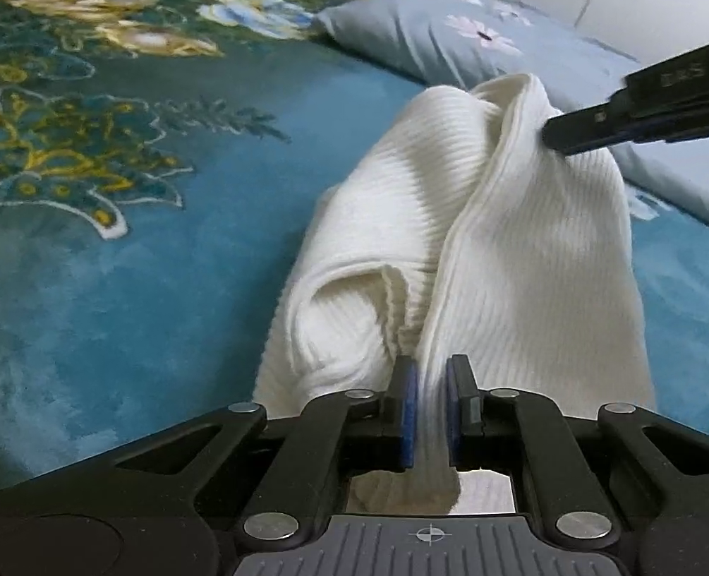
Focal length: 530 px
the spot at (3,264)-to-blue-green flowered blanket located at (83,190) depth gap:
51 mm
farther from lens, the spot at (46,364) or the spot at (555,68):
the spot at (555,68)
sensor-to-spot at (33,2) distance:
424 mm
